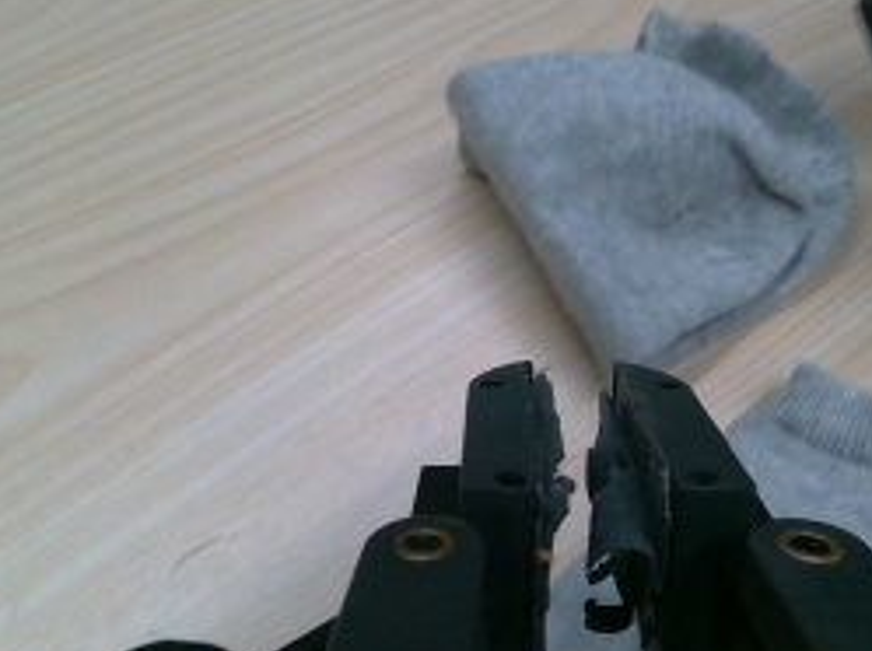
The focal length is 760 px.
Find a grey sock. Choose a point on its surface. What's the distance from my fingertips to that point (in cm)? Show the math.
Where the fingertips would meet: pixel (572, 442), depth ≈ 11.4 cm
Grey sock: pixel (663, 155), depth ≈ 16.2 cm
Ahead = object depth - fingertip depth = 16.2 - 11.4 = 4.8 cm
Right of the fingertips ≈ 2.4 cm
Down from the fingertips ≈ -5.8 cm
Straight-line distance = √(ahead² + right² + down²) = √(4.8² + 2.4² + (-5.8)²) = 7.9 cm
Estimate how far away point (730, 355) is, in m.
0.17
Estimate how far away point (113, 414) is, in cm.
15.5
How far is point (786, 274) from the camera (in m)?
0.18
